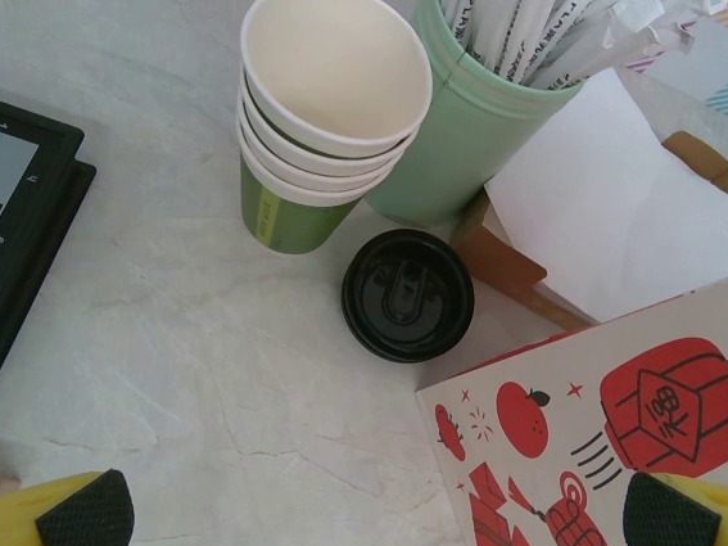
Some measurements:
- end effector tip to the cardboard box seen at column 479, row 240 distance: 29cm
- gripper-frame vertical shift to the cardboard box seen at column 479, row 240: down: 4cm
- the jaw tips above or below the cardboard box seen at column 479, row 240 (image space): below
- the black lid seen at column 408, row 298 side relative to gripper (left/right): right
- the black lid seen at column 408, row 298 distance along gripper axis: 25cm
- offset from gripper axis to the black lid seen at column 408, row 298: right: 2cm, then down: 8cm
